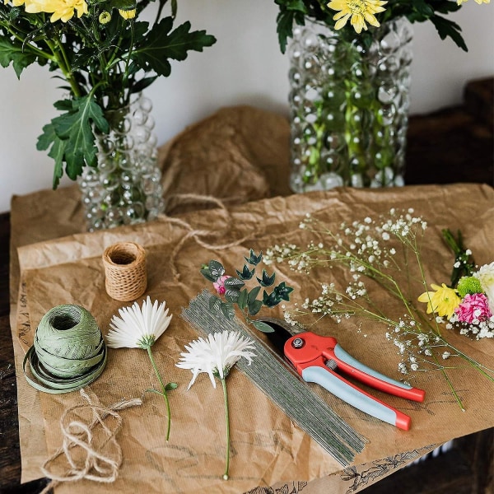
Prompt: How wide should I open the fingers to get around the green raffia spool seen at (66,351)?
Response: about 9.2 centimeters

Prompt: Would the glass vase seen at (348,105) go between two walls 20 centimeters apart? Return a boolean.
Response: true

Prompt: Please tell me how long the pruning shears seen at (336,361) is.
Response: about 18.2 centimeters

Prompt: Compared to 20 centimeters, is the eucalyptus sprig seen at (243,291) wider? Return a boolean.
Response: false

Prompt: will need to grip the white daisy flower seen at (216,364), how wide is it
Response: about 7.6 centimeters

